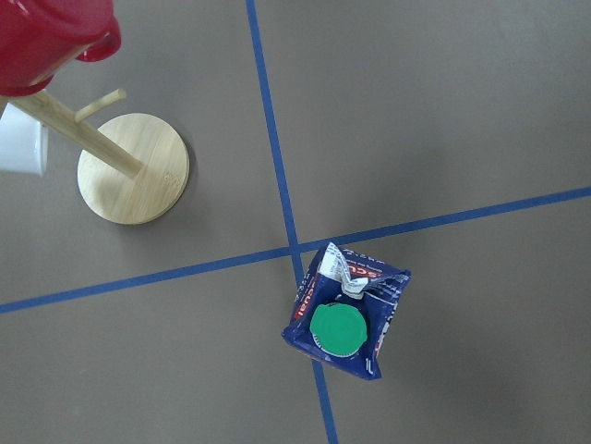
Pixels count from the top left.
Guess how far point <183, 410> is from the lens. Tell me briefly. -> From the lens, point <183, 410> is about 44.8cm away.
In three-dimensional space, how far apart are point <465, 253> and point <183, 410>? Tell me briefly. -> The distance from point <465, 253> to point <183, 410> is 33.9cm.
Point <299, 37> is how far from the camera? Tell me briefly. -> The distance from the camera to point <299, 37> is 50.6cm.
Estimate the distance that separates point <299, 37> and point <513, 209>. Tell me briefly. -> Point <513, 209> lies at a distance from point <299, 37> of about 31.0cm.
